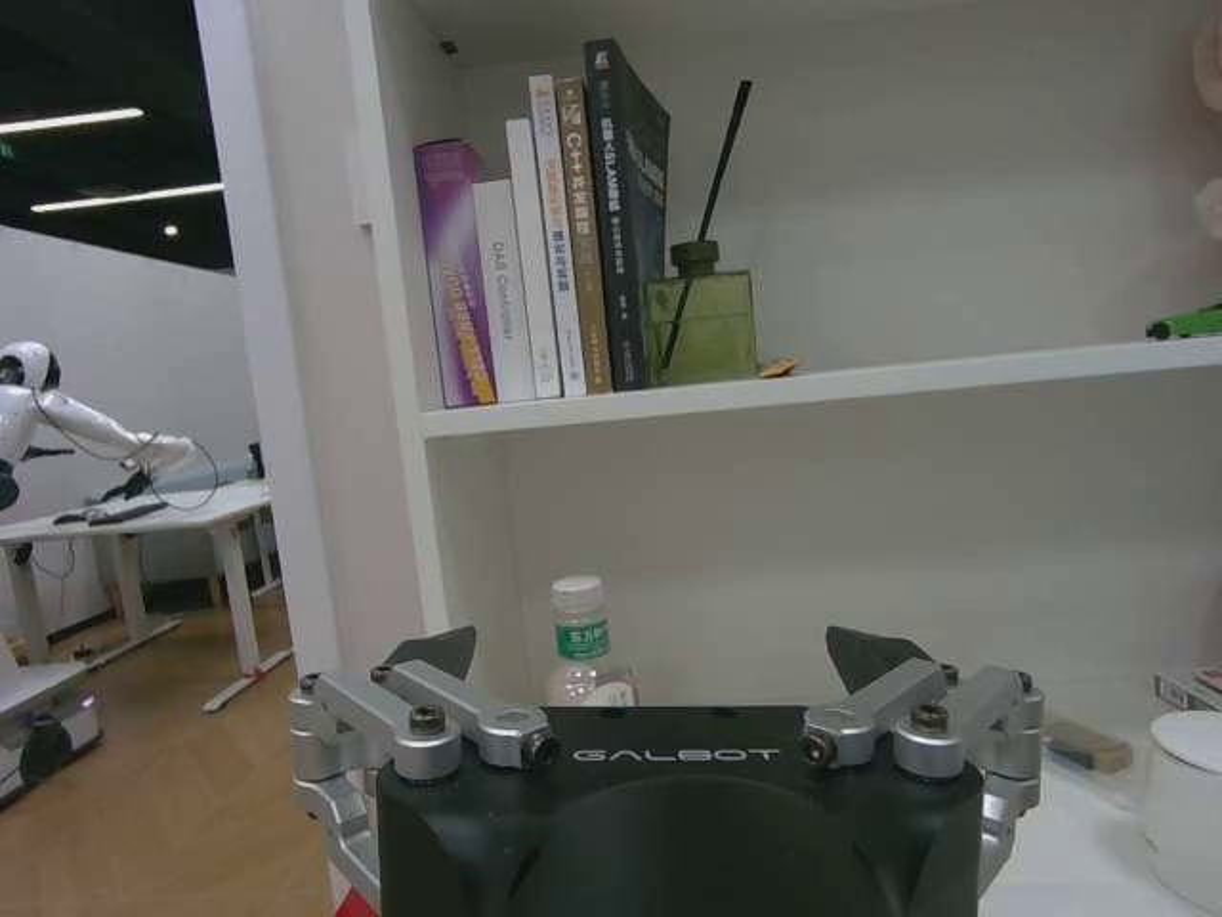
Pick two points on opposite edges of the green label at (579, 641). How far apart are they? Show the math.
True size ≈ 4.0 cm
Edges: (556, 644), (607, 638)
Apparent size = √((607 − 556)² + (644 − 638)²) = 51 px
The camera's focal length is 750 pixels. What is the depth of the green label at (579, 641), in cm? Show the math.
Distance = focal length × true size / apparent size = 750 × 4.0 / 51 = 58.8 cm
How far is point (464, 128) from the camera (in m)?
0.729
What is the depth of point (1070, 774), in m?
0.605
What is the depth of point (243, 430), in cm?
533.2
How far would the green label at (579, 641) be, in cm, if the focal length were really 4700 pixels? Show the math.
Distance = focal length × true size / apparent size = 4700 × 4.0 / 51 = 368.6 cm
